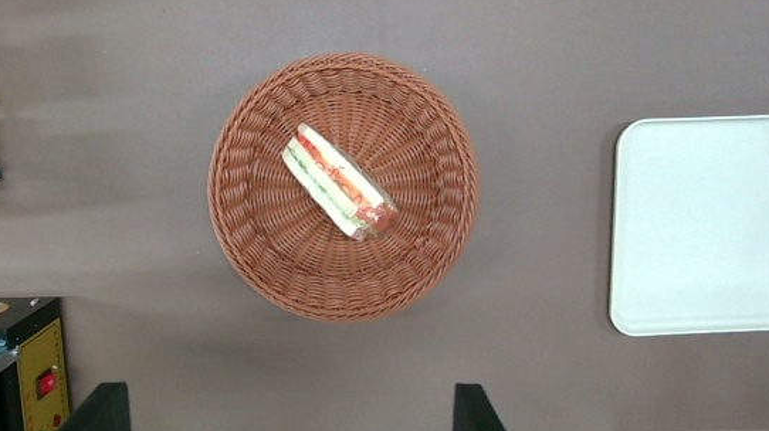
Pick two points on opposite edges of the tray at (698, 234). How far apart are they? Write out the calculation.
Actual size ≈ 25.3 cm
Edge pixels: (698, 118), (698, 332)
Size in pixels = 332 - 118 = 214 px
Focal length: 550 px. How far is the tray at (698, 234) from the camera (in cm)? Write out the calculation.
Distance = focal length × actual size / size in pixels = 550 × 25.3 / 214 = 65.0 cm
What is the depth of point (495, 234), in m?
0.638
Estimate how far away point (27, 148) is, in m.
0.610
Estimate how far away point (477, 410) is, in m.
0.127
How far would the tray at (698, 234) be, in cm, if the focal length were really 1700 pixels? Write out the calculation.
Distance = focal length × actual size / size in pixels = 1700 × 25.3 / 214 = 201.0 cm
